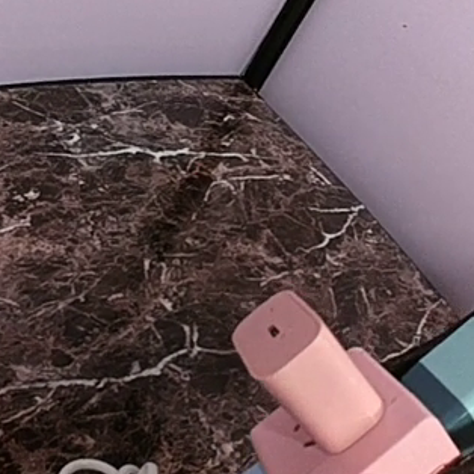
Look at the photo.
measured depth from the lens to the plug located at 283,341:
6.2 in
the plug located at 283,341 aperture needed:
1.0 in
